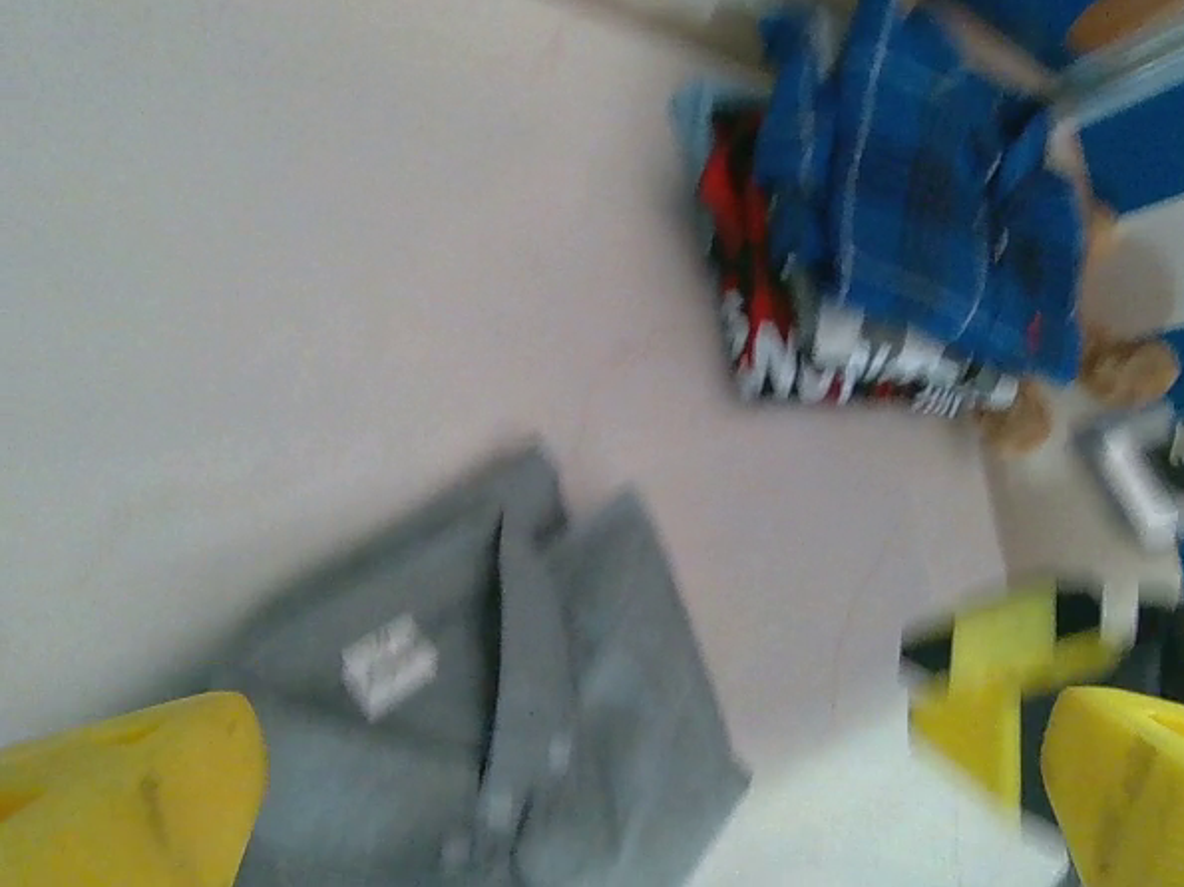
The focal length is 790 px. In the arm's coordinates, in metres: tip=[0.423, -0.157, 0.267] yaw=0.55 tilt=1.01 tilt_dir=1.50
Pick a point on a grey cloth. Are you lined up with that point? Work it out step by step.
Grey cloth: pixel (554, 778)
Spot straight below the gripper: (164, 707)
Error right in the image: about 0.151 m
Error up in the image: about -0.031 m
Image right, in the arm's axes = (cos(yaw), sin(yaw)) = (cos(0.55), sin(0.55)) = (0.853, 0.523)
Image up, in the arm's axes = (-sin(yaw), cos(yaw)) = (-0.523, 0.853)
Move = error right * image right + error up * image up = 0.151 * (0.853, 0.523) + (-0.031) * (-0.523, 0.853) = (0.145, 0.053) m
Target = tip + move = (0.423, -0.157) + (0.145, 0.053) = (0.568, -0.104) m
Distance to move = sqrt(0.145^2 + 0.053^2) = 0.154 m
Lined up (within 0.02 m)? 0.154 >= 0.02, so no
